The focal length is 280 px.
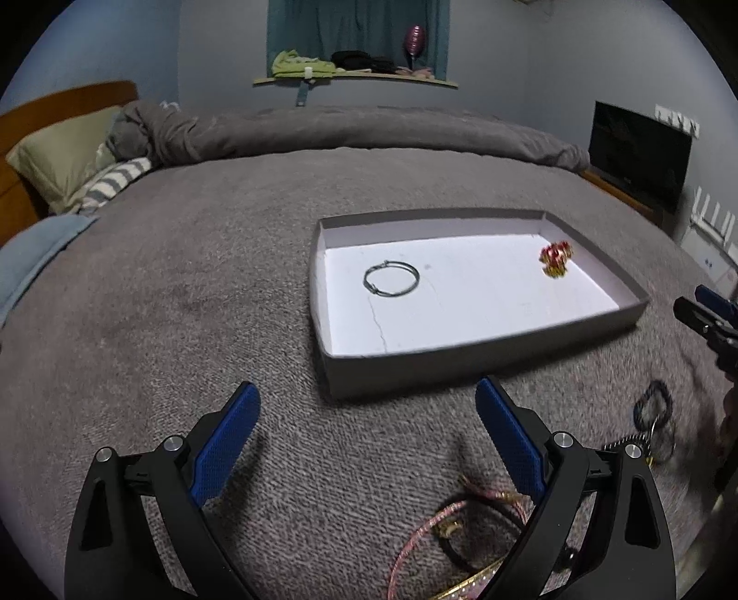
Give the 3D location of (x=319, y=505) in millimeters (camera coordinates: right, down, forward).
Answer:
(-22, 91, 104)

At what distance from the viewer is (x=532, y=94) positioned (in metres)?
1.667

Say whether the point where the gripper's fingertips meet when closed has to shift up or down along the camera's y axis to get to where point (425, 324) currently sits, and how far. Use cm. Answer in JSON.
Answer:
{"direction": "up", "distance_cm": 2.1}

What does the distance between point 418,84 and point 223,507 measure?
2543mm

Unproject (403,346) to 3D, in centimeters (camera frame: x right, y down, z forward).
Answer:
(2.2, 2.7, 18.4)

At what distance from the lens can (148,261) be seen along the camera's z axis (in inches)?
10.92

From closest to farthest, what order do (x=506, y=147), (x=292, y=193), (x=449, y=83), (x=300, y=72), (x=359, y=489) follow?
(x=359, y=489)
(x=292, y=193)
(x=506, y=147)
(x=300, y=72)
(x=449, y=83)

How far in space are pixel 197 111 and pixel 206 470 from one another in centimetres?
254.9

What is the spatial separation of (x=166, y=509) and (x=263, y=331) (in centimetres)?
16.1

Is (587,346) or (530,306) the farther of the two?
(530,306)

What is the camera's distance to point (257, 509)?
97 millimetres

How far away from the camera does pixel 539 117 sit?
1674 mm

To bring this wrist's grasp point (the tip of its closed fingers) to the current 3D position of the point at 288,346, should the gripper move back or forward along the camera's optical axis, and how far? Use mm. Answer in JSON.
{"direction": "forward", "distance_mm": 57}

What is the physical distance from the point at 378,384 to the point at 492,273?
6.81 inches

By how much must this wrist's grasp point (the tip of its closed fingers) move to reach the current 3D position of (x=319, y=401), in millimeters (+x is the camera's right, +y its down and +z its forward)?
(-28, 20, 24)

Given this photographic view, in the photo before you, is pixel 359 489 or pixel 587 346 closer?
pixel 359 489

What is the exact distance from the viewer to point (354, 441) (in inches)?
5.22

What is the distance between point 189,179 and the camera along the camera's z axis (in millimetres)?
566

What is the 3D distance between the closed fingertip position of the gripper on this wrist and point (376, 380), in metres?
0.015

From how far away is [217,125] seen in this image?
2.244ft

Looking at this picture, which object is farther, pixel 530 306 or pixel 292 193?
pixel 292 193

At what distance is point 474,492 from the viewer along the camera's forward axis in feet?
0.347

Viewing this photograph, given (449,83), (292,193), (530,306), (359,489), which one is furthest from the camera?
(449,83)

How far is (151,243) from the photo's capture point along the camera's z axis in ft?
1.031

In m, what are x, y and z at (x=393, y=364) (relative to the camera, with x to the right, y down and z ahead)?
(0.012, 0.029, 0.138)

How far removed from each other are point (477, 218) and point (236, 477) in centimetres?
32.8

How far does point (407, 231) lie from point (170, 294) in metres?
0.255
